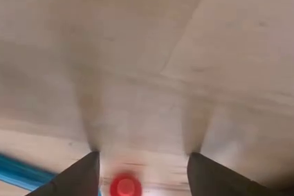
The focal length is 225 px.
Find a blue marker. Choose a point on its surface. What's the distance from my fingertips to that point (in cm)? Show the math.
Where the fingertips would meet: at (145, 161), depth ≈ 10.9 cm
Blue marker: at (8, 169), depth ≈ 11.4 cm
Ahead = object depth − fingertip depth = 11.4 − 10.9 = 0.5 cm
Right of the fingertips ≈ -6.9 cm
Down from the fingertips ≈ 0.5 cm
Straight-line distance = √(ahead² + right² + down²) = √(0.5² + (-6.9)² + 0.5²) = 6.9 cm
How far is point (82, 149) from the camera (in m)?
0.105
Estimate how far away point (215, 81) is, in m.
0.066
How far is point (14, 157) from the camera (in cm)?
11.4
